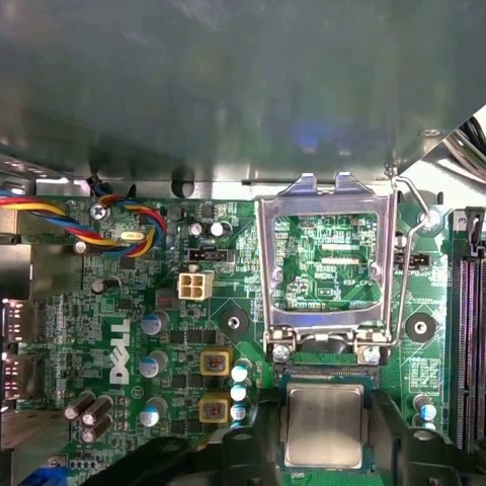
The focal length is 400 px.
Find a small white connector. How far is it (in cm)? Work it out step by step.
Pixel: (193, 287)
Edge pixels: (177, 286), (212, 286)
Apparent size = 212 - 177 = 35 px
Actual size ≈ 1.3 cm
Distance = focal length × actual size / apparent size = 400 × 1.3 / 35 = 14.9 cm
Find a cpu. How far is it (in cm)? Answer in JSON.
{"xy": [324, 426], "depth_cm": 15.1}
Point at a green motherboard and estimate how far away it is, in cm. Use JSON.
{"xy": [133, 335], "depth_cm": 16.0}
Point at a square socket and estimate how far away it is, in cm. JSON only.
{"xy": [324, 372], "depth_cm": 15.5}
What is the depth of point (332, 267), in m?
0.160
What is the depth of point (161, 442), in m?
0.104
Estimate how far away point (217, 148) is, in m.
0.112
